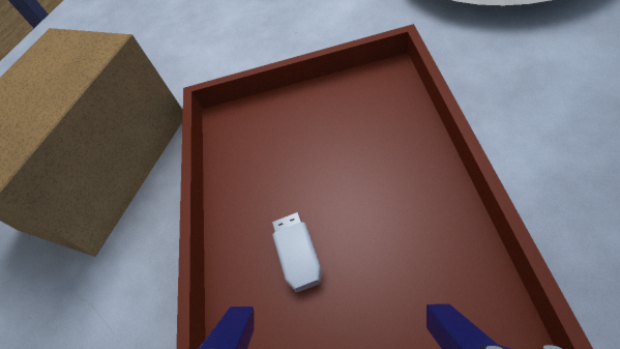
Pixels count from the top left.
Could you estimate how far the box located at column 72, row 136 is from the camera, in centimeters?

It's about 22.6 cm away.

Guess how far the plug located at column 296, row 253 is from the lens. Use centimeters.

Somewhere near 21.7 cm.

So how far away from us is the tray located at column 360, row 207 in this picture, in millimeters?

Approximately 236 mm.

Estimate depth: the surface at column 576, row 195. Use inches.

The depth is 8.6 in.

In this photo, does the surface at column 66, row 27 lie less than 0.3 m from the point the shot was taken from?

no

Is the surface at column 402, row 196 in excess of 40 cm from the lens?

no

